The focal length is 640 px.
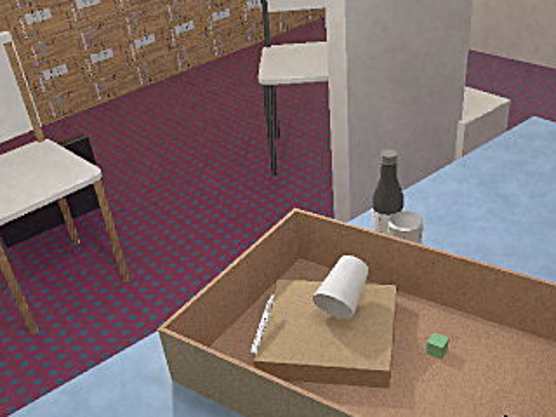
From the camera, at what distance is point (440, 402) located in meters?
0.980

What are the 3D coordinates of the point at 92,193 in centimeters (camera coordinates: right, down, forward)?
(-80.9, -5.8, 285.6)

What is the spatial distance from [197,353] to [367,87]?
151.1cm

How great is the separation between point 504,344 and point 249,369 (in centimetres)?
45.6

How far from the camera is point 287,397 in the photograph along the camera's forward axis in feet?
2.942

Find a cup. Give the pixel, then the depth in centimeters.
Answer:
[343,289], 105.8 centimeters

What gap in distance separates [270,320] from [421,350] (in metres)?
0.266

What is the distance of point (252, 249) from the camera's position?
1178 millimetres

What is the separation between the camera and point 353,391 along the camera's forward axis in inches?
39.95

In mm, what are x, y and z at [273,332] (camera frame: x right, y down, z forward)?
(-8, 214, 1090)

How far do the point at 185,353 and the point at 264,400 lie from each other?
0.155 meters

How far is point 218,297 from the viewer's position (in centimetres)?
112.1

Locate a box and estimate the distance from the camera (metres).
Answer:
(329, 339), 1.063 metres

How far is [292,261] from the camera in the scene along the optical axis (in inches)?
51.72

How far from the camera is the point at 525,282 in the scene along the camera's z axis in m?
1.045

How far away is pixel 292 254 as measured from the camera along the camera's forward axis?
4.287ft
